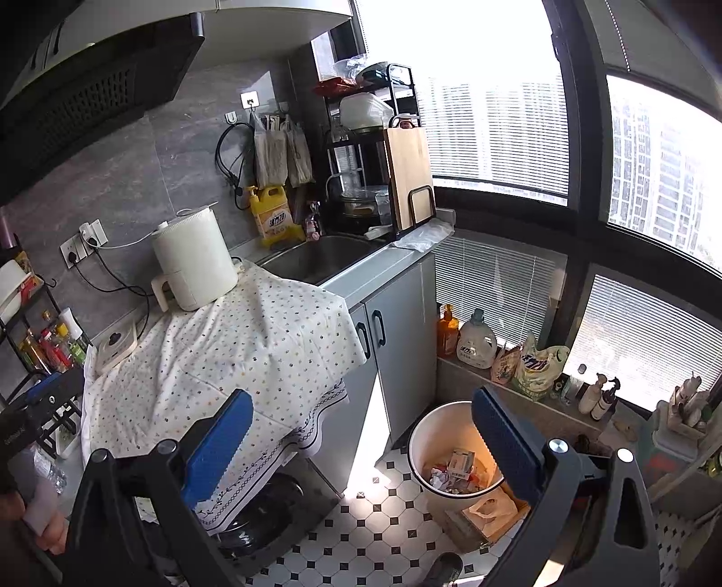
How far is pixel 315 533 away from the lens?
89.6cm

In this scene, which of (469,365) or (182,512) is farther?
(469,365)

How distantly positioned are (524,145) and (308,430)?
0.976 metres

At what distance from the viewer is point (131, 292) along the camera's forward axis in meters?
0.707

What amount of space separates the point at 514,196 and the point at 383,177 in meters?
0.542

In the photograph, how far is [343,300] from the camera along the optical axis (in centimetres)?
61.3

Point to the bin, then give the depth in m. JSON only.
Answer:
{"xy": [422, 440], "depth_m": 0.591}

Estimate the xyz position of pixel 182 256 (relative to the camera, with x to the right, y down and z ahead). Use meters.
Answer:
(-0.469, -0.139, 0.612)

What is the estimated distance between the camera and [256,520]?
2.155ft

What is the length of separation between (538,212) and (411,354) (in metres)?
0.636

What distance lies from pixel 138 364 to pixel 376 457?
0.963 meters

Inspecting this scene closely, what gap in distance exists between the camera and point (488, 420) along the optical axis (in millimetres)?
93

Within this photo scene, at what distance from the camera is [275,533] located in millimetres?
691

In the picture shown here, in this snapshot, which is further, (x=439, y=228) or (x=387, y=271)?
(x=439, y=228)

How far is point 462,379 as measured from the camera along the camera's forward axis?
1.098 metres

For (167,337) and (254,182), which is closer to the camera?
(167,337)

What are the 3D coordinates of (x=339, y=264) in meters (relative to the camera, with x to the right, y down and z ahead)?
(-0.076, -0.164, 1.000)

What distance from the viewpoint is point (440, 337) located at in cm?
108.9
